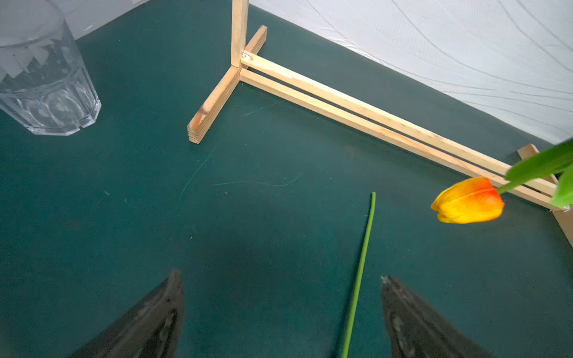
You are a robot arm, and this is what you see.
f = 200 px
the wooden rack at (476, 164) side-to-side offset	Right by 0.306 meters.
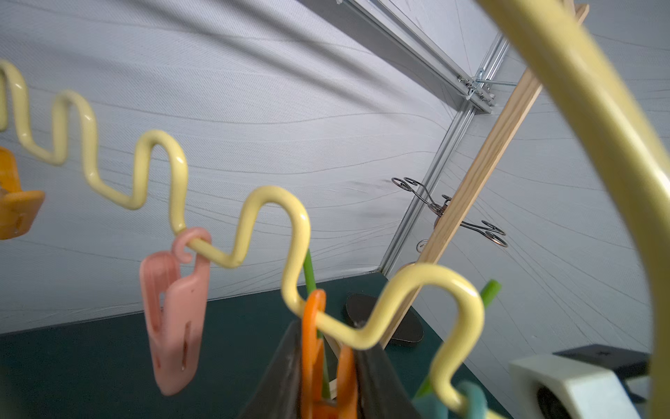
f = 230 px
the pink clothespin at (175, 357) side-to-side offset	Left by 0.073 meters.
